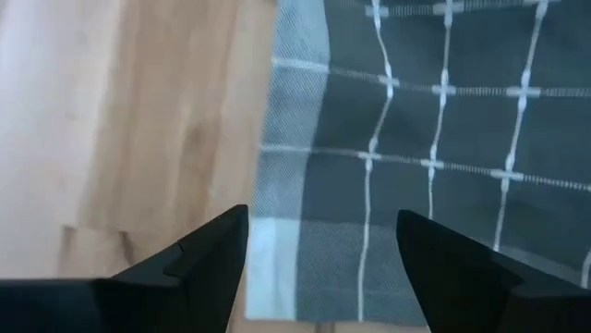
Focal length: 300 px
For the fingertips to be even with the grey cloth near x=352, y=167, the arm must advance 2.5 cm.
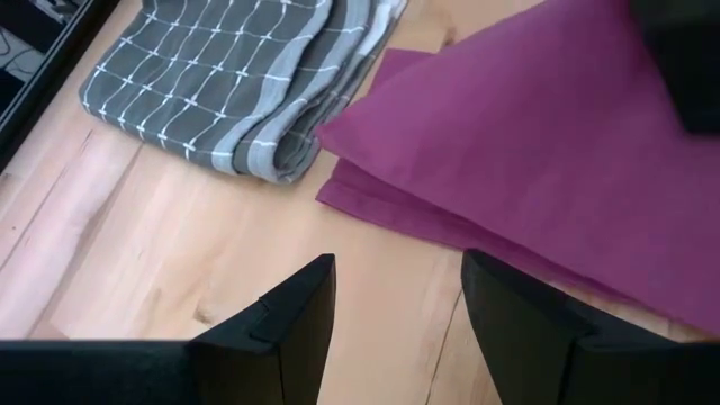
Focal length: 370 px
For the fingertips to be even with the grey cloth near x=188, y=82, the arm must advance 20.6 cm.
